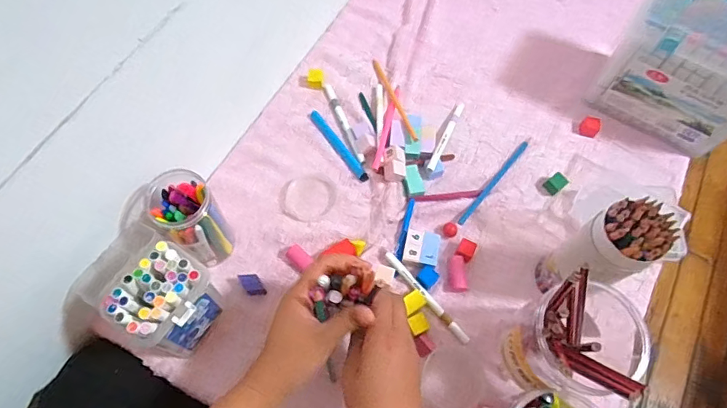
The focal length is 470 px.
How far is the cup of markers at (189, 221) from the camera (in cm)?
51.5
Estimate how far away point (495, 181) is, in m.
0.609
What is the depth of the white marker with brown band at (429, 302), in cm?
54.4
